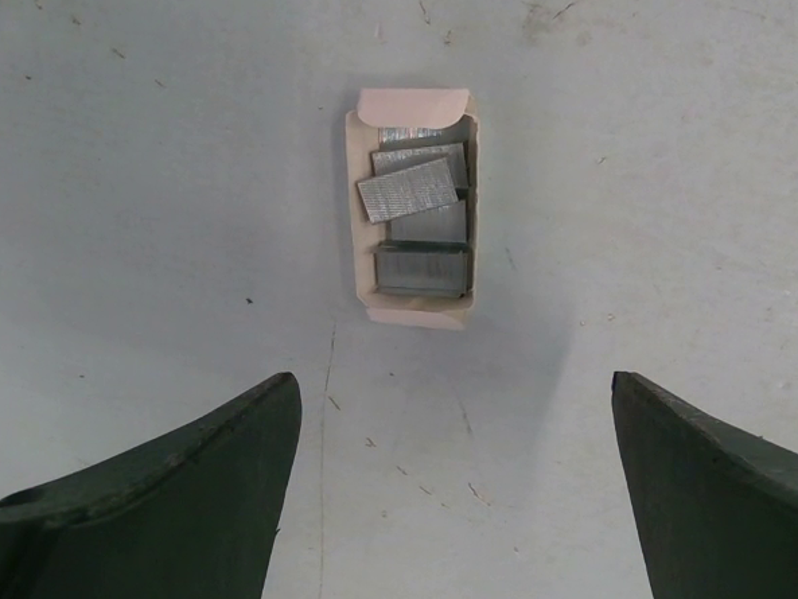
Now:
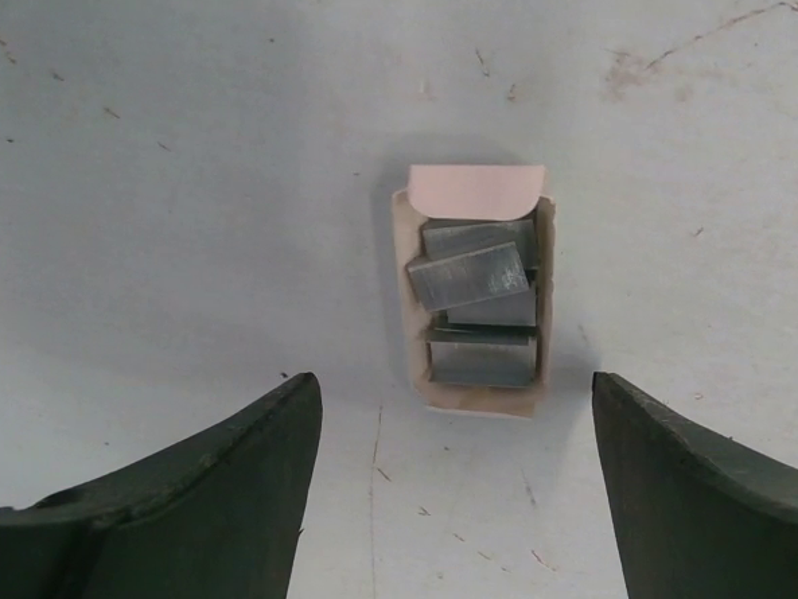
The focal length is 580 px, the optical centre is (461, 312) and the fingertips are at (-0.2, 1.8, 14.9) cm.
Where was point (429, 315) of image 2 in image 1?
[377, 231]
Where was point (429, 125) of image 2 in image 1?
[381, 65]
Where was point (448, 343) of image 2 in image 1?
[392, 255]
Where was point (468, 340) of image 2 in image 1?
[409, 252]
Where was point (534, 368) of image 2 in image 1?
[466, 281]
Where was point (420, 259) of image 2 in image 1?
[369, 177]
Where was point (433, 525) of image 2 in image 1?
[379, 458]
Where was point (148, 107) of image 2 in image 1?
[150, 48]
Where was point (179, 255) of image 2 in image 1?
[165, 183]
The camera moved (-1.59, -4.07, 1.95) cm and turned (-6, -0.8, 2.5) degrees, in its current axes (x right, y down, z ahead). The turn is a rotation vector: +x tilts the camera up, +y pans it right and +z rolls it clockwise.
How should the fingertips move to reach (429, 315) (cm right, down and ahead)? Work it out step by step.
Match in image 1: (377, 231)
Lens distortion: small
With the camera's turn undone = (377, 231) rotated by (6, 0.8, -2.5) degrees = (379, 172)
Shift in y = 172 - 315 = -143 px
Pixels from centre = 172 - 312 = -140 px
Depth = (focal length × move down - pixels from centre × move ahead) / shift = (580 × (-4.07) - (-140) × 1.95) / (-143) = (-2360.6 - (-273)) / (-143) = -2087.6 / (-143) = 14.6 cm
Right of the camera = (x - centre x) × depth / focal length = (429 - 461) × 14.6 / 580 = -0.8 cm
Down from the camera = (y - centre y) × depth / focal length = (315 - 312) × 14.6 / 580 = 0.1 cm
From the fingertips = (right, down, depth) - fingertips = (-0.8, 0.1, 14.6) - (-0.2, 1.8, 14.9) = (-0.6, -1.7, -0.3) cm
If I closed now, would that point be between the fingertips? maybe
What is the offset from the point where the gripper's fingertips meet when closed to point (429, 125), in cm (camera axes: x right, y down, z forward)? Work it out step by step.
Match in image 1: (381, 65)
Lens distortion: small
With the camera's turn undone = (381, 65) rotated by (6, 0.8, -2.5) degrees = (373, -6)
Shift in y = -6 - 125 = -131 px
Pixels from centre = -6 - 312 = -318 px
Depth = (focal length × move down - pixels from centre × move ahead) / shift = (580 × (-4.07) - (-318) × 1.95) / (-131) = (-2360.6 - (-620.1)) / (-131) = -1740.5 / (-131) = 13.3 cm
Right of the camera = (x - centre x) × depth / focal length = (429 - 461) × 13.3 / 580 = -0.7 cm
Down from the camera = (y - centre y) × depth / focal length = (125 - 312) × 13.3 / 580 = -4.3 cm
From the fingertips = (right, down, depth) - fingertips = (-0.7, -4.3, 13.3) - (-0.2, 1.8, 14.9) = (-0.5, -6.1, -1.6) cm
If I closed now, would that point be between the fingertips? no
